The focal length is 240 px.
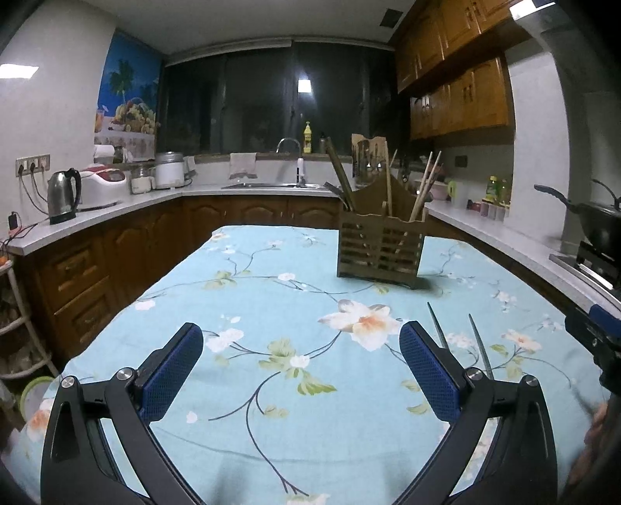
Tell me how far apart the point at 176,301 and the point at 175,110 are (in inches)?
93.65

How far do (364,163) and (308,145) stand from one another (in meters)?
0.469

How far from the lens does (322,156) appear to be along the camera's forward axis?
1.776 metres

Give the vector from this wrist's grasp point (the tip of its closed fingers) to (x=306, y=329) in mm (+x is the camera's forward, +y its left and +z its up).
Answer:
(143, -9, -53)

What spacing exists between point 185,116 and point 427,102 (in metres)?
2.140

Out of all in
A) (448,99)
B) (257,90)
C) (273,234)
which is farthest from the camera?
(257,90)

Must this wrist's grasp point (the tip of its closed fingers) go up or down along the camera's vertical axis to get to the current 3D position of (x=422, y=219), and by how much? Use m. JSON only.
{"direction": "up", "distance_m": 0.093}

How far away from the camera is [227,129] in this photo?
1.899 m

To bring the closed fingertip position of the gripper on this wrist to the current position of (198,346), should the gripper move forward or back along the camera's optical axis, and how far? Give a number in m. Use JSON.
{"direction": "back", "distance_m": 0.030}

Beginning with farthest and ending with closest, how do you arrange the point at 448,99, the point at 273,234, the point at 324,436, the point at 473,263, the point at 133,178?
the point at 133,178
the point at 448,99
the point at 273,234
the point at 473,263
the point at 324,436

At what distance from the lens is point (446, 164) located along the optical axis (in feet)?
5.341

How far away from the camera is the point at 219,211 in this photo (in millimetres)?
1425

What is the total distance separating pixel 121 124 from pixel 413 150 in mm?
2511

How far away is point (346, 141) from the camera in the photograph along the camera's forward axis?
185.1 cm

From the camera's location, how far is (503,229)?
0.684 m

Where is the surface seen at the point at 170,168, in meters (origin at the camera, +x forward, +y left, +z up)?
(1.566, 0.985, 0.666)

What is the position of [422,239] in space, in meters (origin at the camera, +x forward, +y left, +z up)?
(0.347, -0.196, 0.024)

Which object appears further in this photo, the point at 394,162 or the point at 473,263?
the point at 394,162

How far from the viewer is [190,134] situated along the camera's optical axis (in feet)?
6.275

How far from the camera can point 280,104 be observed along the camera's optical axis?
1.810 meters

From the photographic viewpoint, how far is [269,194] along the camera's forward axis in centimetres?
136.2

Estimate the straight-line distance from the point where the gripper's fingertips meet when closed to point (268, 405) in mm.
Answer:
102

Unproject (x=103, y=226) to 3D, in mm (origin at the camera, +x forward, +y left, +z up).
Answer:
(758, 827, 122)

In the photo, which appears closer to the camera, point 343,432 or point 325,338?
point 343,432

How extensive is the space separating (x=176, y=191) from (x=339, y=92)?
1583mm

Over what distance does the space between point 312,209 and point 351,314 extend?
113.9 centimetres

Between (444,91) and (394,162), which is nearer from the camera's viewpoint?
(444,91)
